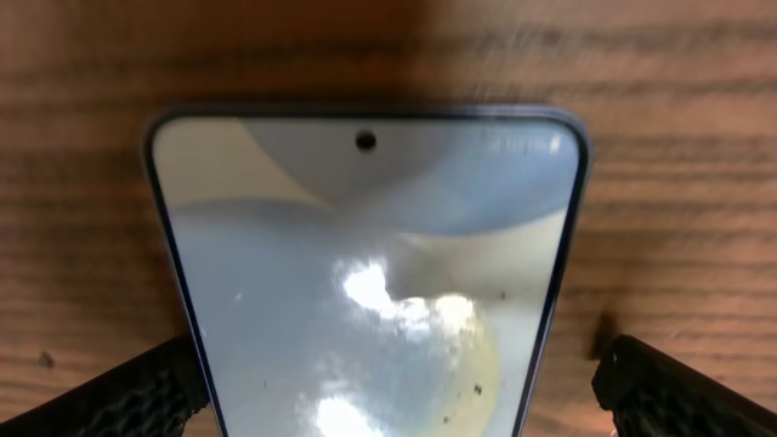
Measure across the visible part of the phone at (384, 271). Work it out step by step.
Actual size ≈ 7.8 cm
Endpoints: (176, 271), (561, 271)
Size in the image = 561 - 176 = 385 px
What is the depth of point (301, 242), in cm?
7.5
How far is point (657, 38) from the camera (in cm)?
6.5
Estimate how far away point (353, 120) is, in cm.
6.7
